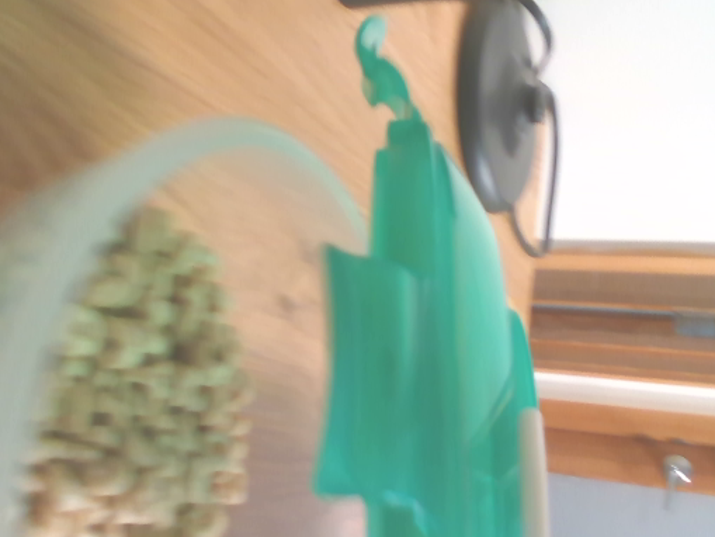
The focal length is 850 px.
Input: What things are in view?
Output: A clear container of small beige pieces, a green plastic part, a dark round object with a cable, and a wooden surface
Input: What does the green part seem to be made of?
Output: Plastic
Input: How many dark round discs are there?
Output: One
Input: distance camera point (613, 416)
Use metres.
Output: 2.149 m
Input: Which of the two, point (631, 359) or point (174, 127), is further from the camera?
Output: point (631, 359)
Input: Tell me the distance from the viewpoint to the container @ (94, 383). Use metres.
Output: 0.238 m
